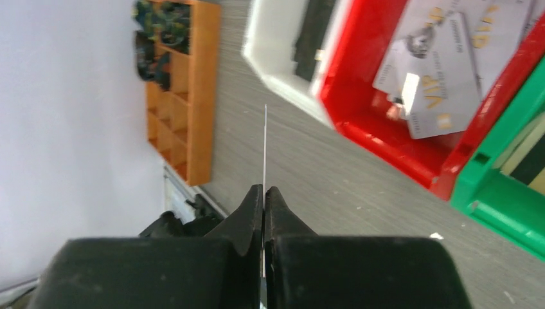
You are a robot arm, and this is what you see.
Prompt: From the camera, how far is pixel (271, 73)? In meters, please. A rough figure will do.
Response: It's 0.33 m away.

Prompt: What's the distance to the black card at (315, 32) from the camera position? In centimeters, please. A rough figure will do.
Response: 30 cm.

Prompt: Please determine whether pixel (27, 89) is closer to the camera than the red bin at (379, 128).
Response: no

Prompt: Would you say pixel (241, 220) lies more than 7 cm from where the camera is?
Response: yes

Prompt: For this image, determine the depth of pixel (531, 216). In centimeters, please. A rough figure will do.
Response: The camera is 18 cm from pixel (531, 216).

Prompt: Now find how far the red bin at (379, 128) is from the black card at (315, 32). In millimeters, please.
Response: That's roughly 128 mm.

